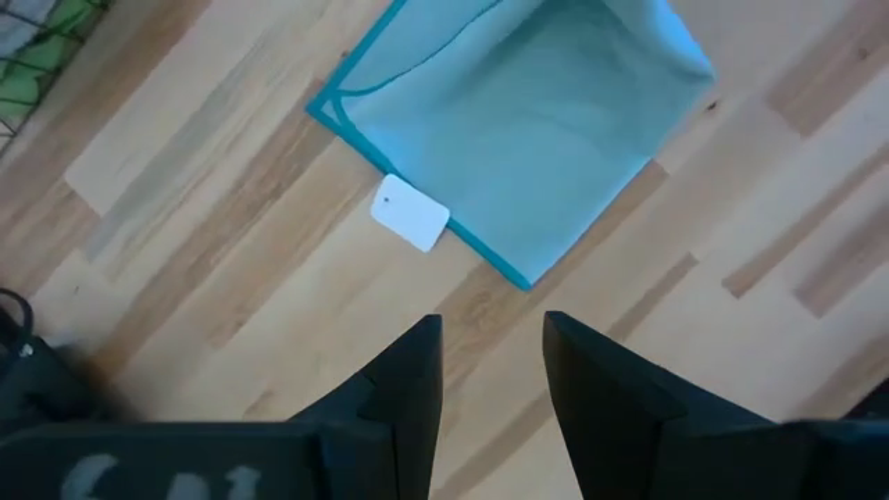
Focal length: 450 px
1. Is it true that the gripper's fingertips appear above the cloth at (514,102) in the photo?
no
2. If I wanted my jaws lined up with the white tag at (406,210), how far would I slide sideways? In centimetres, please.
left 3.9 centimetres
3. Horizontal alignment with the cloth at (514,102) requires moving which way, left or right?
right
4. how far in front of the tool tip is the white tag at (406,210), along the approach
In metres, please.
0.199 metres
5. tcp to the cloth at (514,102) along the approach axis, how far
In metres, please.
0.216 metres
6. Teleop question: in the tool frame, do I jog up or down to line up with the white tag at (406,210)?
down
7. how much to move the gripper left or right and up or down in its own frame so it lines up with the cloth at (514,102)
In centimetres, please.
right 3.2 centimetres, then up 4.9 centimetres
